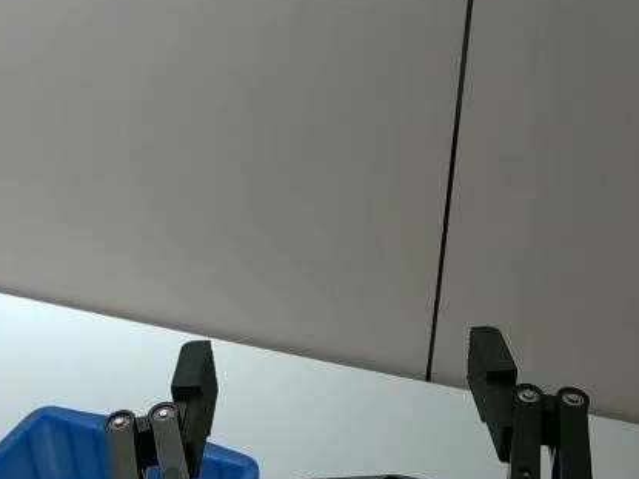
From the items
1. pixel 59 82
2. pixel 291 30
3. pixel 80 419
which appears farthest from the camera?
pixel 59 82

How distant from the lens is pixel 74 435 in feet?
1.455

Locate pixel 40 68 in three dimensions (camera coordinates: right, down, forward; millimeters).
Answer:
(-264, -162, 563)

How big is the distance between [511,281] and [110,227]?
39.4 centimetres

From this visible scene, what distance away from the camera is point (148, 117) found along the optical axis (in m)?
0.554

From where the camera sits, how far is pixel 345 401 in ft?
1.836

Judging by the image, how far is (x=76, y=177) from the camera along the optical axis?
605mm

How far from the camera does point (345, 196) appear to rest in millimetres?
531

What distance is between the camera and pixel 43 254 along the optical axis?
2.175ft

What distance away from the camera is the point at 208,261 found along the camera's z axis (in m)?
0.604

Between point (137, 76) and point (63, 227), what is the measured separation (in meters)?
0.197

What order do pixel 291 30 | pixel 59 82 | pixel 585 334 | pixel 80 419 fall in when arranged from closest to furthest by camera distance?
1. pixel 80 419
2. pixel 291 30
3. pixel 585 334
4. pixel 59 82

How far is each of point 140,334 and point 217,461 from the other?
25.2 centimetres

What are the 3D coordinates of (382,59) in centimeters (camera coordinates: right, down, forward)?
(5.0, -14.3, 47.1)

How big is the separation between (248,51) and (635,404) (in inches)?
17.81

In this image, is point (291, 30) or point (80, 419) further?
point (291, 30)

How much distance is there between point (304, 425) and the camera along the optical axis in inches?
21.03

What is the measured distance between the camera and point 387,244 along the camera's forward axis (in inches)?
21.25

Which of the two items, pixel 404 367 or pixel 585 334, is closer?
pixel 585 334

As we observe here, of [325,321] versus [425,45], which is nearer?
[425,45]

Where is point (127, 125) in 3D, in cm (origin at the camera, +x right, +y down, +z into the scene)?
(-18.0, -10.7, 56.3)

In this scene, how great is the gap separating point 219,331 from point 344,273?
160 mm

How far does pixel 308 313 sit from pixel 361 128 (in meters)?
0.195
